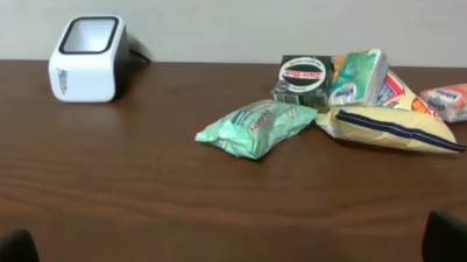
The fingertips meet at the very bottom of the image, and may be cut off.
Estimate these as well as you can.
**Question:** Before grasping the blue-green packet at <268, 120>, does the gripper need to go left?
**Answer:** Nope

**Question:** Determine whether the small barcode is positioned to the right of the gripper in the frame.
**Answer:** Yep

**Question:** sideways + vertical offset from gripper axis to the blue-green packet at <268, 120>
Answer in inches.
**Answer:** Right 2.0 inches, then down 4.0 inches

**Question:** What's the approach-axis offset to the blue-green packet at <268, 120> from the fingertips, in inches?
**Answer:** 11.8 inches

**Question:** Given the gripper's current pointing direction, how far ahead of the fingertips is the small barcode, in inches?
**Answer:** 13.3 inches

